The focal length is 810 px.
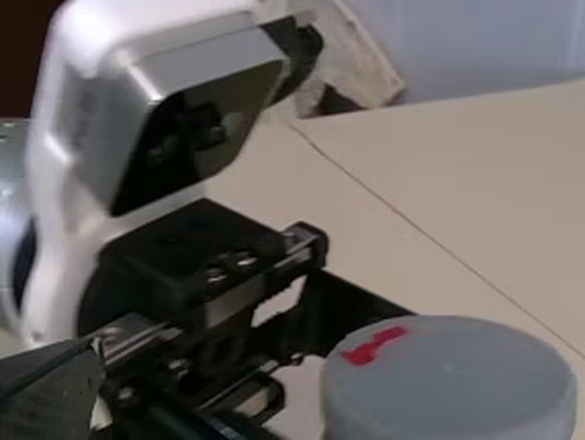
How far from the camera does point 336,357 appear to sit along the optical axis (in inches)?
6.65

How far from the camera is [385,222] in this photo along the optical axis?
0.60 m

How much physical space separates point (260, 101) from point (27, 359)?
0.11 m

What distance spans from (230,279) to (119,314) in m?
0.03

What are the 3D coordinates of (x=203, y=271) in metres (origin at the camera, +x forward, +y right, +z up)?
(0.195, -0.021, -0.012)

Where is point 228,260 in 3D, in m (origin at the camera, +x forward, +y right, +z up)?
(0.201, -0.016, -0.010)

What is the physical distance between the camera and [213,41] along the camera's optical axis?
17.3 cm

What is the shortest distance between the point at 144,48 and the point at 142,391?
7.5 cm

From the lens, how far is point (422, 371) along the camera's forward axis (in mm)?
166

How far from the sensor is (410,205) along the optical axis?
2.043 ft

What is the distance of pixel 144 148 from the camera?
17.1cm

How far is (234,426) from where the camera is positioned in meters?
0.17

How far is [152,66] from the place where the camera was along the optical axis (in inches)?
6.39

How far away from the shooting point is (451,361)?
0.556ft

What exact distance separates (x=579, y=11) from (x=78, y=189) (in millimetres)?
879

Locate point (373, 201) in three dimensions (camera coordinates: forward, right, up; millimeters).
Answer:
(628, 62, 13)

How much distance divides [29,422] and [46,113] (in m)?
0.12

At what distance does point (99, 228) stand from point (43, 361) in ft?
0.37
